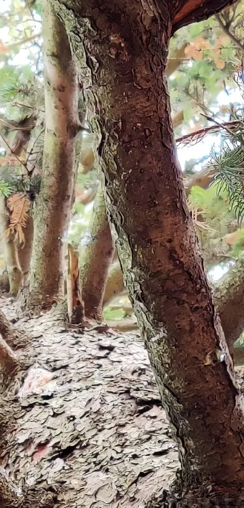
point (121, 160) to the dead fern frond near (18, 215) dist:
72.7 centimetres.
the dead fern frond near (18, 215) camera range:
157.8 centimetres.
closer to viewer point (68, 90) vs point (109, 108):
Point (109, 108).
